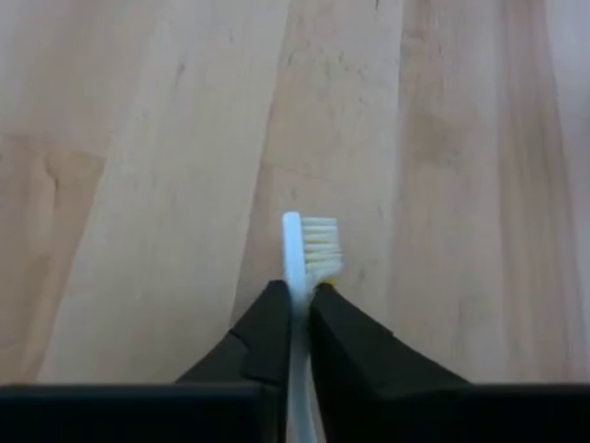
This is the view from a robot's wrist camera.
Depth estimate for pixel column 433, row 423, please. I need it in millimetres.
Approx. 43 millimetres
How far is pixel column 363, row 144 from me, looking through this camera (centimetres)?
Approx. 14.2 centimetres
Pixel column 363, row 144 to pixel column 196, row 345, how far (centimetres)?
Approx. 8.5 centimetres
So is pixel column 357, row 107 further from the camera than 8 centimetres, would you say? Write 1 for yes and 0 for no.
1
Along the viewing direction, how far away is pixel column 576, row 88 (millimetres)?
Approx. 190 millimetres
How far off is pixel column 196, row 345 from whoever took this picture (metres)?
Approx. 0.105 metres
